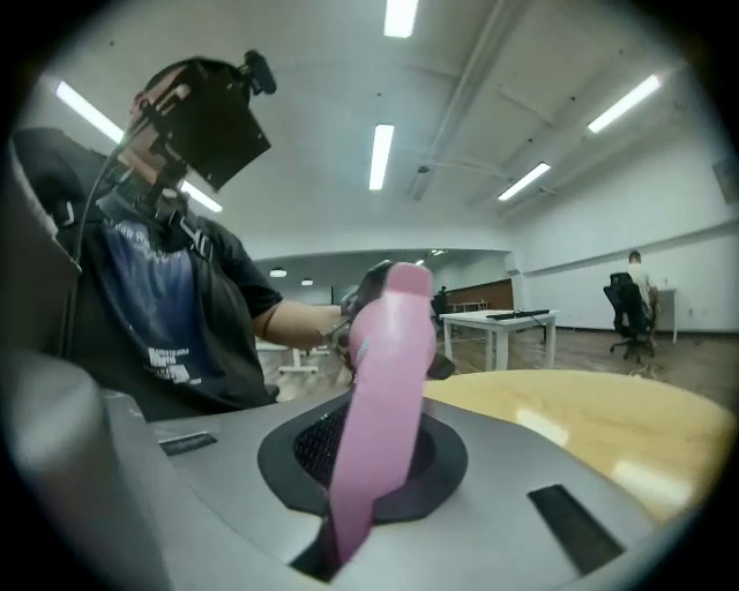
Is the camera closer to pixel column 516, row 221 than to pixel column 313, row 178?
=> No.
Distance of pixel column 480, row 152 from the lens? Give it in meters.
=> 2.22
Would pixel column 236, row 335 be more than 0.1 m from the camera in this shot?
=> Yes.
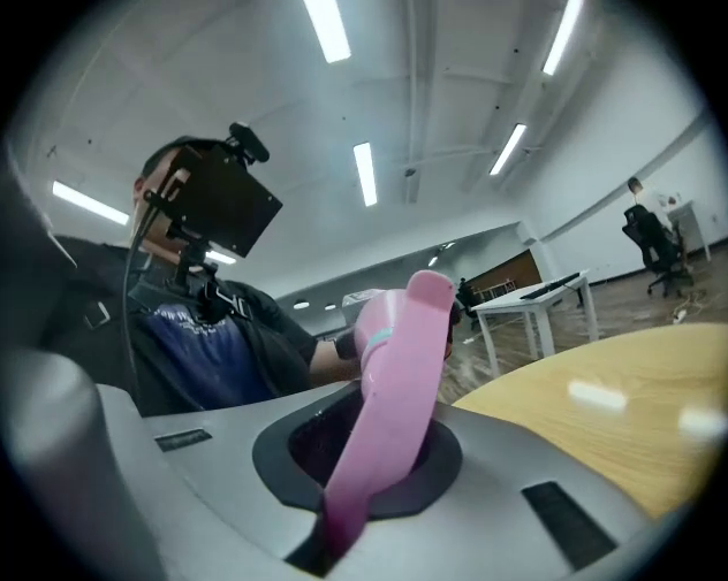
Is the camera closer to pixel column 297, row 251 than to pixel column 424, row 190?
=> No.
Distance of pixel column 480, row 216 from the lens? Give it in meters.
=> 4.40
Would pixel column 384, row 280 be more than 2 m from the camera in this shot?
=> Yes.
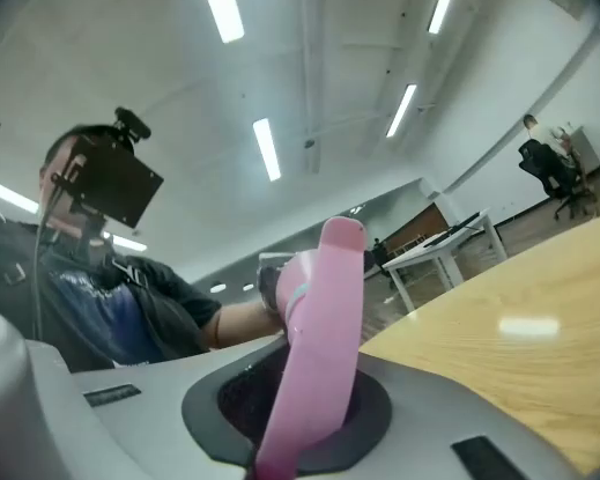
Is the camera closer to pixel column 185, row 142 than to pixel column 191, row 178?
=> Yes.
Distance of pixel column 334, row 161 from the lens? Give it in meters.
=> 4.70
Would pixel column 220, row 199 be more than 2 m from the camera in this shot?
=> Yes.
